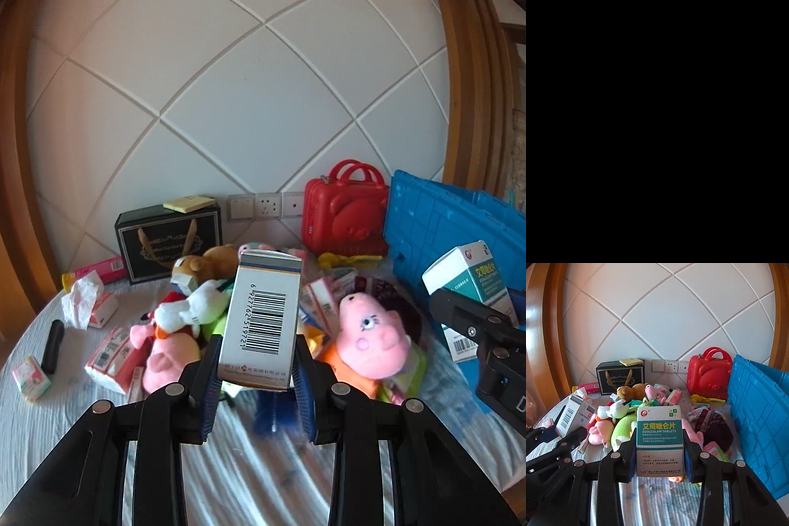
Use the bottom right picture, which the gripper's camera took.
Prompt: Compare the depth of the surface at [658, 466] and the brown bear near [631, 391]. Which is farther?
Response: That would be the brown bear near [631, 391].

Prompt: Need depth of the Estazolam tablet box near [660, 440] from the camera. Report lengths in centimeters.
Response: Depth: 9.0 centimeters.

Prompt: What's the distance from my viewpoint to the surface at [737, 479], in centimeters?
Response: The depth is 4.8 centimeters.

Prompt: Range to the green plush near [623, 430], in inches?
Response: Roughly 13.7 inches.

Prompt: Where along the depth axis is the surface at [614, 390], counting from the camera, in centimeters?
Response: Maybe 71.5 centimeters.

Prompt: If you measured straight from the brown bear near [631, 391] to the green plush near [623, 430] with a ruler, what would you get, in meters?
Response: Around 0.262 meters, point to point.

